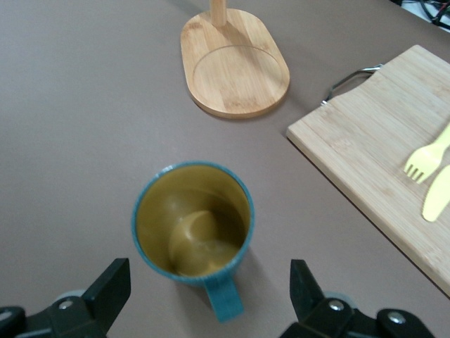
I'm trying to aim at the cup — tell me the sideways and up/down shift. 25mm to the left, then 2mm up
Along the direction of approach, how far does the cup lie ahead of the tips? 112mm
